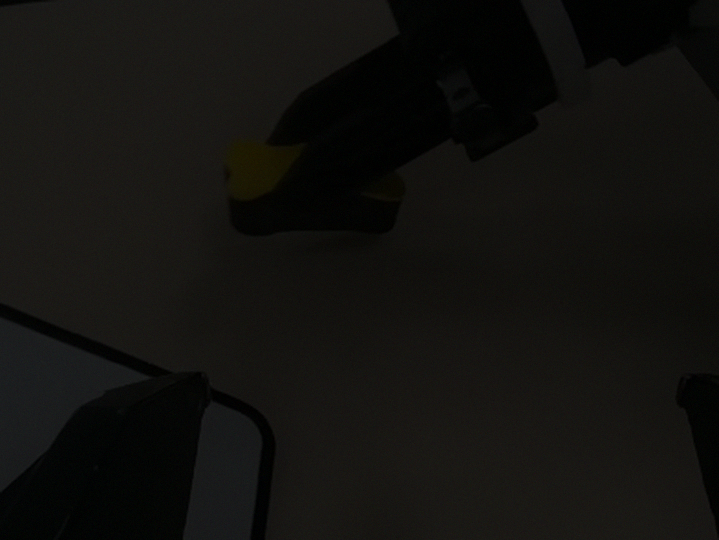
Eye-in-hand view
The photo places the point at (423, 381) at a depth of 24.4 cm.
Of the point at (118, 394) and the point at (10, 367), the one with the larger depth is the point at (10, 367).
